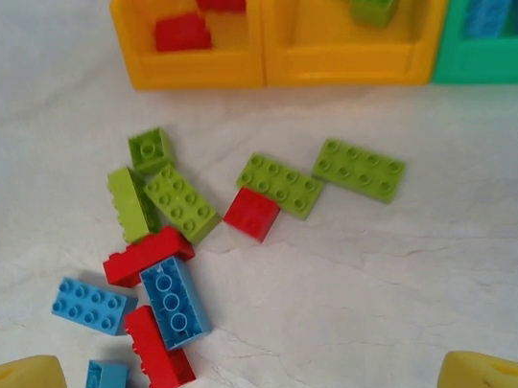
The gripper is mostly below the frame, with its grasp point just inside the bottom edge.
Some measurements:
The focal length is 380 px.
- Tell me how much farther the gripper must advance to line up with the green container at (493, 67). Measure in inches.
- 8.2 in forward.
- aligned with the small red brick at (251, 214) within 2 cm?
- no
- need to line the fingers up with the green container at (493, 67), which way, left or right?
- Right, as far as I can tell.
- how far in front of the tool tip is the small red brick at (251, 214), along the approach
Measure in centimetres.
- It's 19.6 cm.
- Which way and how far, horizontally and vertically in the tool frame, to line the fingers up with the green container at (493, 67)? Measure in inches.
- The gripper should go 6.5 in right and 2.4 in up.
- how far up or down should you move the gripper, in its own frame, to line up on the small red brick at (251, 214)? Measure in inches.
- Shift 1.7 in down.
